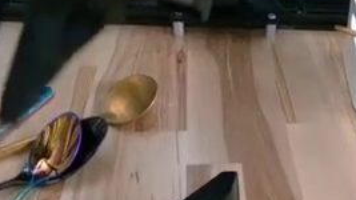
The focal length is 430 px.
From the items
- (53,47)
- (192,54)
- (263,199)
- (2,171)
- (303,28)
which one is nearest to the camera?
(53,47)

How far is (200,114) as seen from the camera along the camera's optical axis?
0.40 meters

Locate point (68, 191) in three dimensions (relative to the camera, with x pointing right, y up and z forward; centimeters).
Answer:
(-7.5, -6.6, 33.5)

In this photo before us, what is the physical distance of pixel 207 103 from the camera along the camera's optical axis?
0.41m

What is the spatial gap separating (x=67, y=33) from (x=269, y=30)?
0.31m

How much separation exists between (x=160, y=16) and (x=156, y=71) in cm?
9.1

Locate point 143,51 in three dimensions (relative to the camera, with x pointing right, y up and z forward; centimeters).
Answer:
(-3.3, 5.1, 47.8)

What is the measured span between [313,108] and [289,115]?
1.09 inches

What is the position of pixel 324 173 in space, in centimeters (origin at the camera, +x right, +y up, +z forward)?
(11.8, -6.0, 33.5)

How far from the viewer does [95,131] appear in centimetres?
35.6

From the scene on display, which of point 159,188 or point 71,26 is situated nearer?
point 71,26

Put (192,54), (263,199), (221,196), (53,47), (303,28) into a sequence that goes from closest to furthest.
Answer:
(221,196) < (53,47) < (263,199) < (192,54) < (303,28)

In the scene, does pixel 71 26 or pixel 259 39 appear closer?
pixel 71 26

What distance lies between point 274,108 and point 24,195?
213 mm

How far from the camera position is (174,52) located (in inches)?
18.71

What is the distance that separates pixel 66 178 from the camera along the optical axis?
1.123ft

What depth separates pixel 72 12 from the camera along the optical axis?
0.746 feet

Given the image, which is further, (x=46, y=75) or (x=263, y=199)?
(x=263, y=199)

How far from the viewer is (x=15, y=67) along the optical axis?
0.23 metres

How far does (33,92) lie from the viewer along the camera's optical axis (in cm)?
23.1

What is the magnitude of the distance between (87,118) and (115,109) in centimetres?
2.4

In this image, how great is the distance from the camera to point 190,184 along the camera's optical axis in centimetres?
33.4

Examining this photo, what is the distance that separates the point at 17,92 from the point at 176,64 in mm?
242
